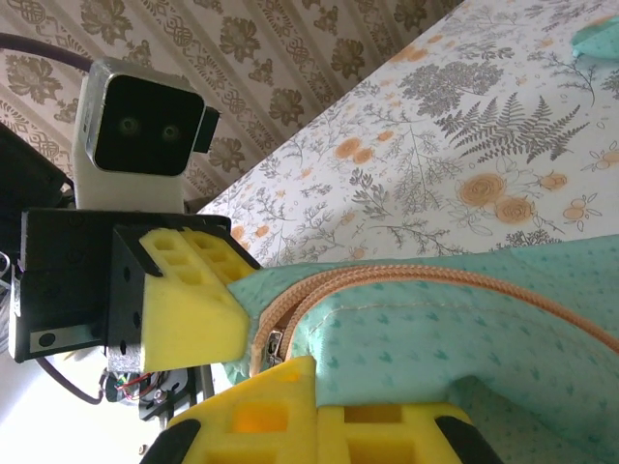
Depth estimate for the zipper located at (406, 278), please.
9.3cm
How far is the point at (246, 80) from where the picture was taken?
64.5cm
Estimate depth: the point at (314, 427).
6.2cm
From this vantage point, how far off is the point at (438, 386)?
6.7cm
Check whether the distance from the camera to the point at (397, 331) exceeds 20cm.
no
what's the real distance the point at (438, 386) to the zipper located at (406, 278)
3.0cm
